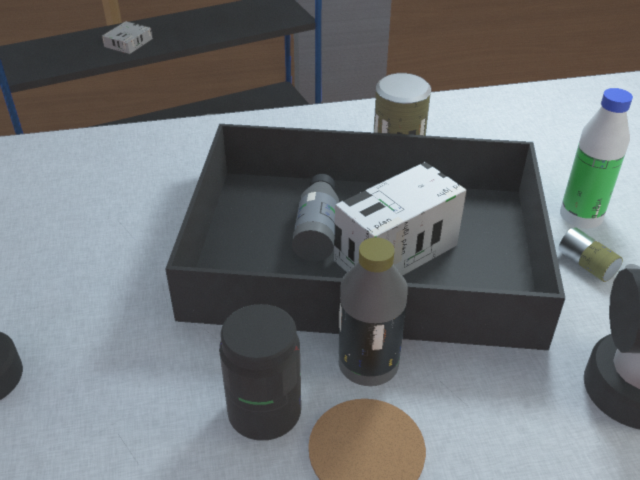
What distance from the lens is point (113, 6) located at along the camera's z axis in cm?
255.9

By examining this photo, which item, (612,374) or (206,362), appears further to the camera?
(206,362)

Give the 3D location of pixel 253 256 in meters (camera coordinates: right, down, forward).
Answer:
(-0.075, 0.019, 0.837)

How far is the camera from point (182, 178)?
951mm

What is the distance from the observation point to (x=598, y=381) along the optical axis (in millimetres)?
672

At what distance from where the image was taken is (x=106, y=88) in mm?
2573

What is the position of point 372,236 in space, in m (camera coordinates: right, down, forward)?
(0.053, -0.004, 0.743)

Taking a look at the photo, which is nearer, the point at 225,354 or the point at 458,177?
the point at 225,354

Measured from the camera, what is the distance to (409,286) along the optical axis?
700mm

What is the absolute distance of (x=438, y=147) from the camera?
897mm

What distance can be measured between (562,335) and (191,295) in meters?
0.38

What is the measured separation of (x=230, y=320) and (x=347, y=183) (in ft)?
1.21

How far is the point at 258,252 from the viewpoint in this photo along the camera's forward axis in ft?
2.76

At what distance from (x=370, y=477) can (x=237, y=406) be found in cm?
12.8

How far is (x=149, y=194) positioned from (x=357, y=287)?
390 mm

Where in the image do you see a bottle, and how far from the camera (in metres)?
(316, 220), 0.813 metres

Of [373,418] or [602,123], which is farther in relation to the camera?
[602,123]

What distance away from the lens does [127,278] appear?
0.81 meters
